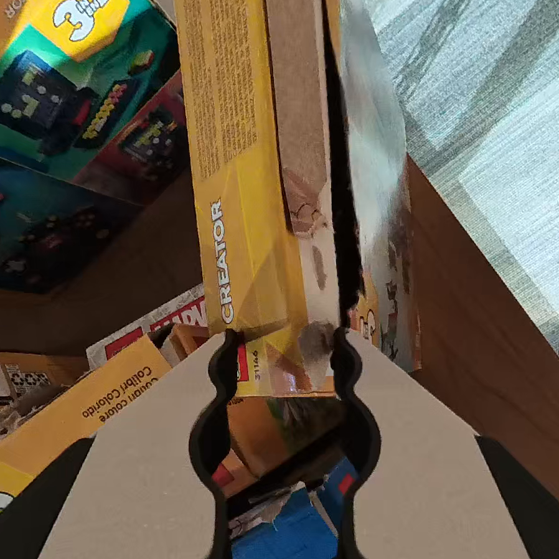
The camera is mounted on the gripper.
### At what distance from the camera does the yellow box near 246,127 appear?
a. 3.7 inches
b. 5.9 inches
b.

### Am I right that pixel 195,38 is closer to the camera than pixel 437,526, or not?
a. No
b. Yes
a.

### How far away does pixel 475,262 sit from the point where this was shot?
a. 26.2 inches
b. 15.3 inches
b.

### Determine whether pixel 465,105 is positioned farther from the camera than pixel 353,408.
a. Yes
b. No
a.

